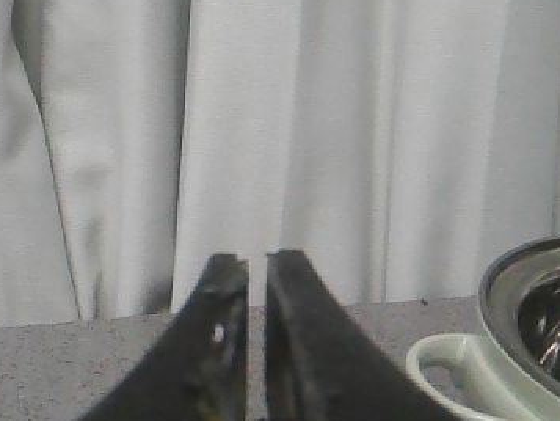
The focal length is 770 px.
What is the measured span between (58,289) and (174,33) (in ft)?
0.729

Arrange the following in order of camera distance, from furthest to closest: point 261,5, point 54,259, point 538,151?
point 538,151 → point 54,259 → point 261,5

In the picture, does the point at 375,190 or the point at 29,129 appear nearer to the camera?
the point at 29,129

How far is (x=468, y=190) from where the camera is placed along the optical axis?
2.146ft

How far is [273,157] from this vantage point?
0.611 meters

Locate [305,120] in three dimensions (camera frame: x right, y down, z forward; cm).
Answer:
(2.0, -7.2, 61.5)

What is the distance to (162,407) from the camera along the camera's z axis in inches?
2.90

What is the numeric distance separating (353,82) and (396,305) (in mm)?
194

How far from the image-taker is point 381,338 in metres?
0.619

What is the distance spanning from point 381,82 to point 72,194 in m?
0.268

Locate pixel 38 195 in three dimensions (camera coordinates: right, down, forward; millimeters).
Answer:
(-185, -11, 589)

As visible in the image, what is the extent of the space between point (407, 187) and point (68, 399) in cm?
31.2

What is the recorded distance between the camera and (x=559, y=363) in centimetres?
40.8

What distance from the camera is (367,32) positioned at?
2.029 feet

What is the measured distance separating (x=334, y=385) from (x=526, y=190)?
62.3 centimetres

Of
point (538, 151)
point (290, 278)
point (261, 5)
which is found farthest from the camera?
point (538, 151)

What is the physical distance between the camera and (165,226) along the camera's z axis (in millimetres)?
627

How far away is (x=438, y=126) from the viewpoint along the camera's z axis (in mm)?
630

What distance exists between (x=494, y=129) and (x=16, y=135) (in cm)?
37.6

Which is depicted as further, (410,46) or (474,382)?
(410,46)

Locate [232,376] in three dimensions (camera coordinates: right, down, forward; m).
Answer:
(-0.005, 0.018, 0.089)

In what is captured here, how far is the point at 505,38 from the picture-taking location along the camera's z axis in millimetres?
605

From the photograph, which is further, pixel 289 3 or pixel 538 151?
pixel 538 151
